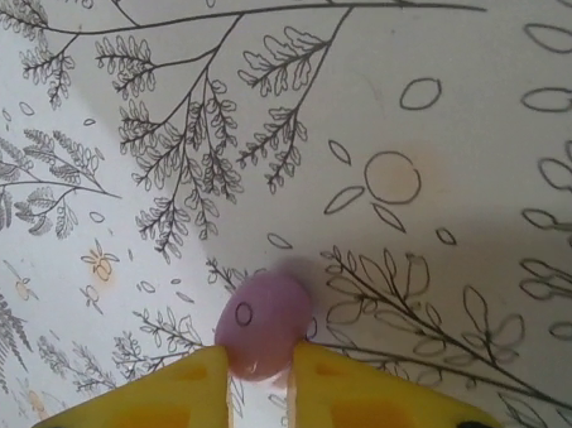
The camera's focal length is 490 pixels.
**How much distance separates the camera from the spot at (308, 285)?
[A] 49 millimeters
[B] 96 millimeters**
[B]

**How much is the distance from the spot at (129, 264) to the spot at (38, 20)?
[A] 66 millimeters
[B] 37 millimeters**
[A]

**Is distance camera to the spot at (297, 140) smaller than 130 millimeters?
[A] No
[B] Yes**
[B]

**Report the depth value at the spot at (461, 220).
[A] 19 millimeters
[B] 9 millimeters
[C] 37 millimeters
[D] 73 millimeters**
[D]

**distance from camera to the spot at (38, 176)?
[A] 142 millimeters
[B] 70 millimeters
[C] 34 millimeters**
[A]

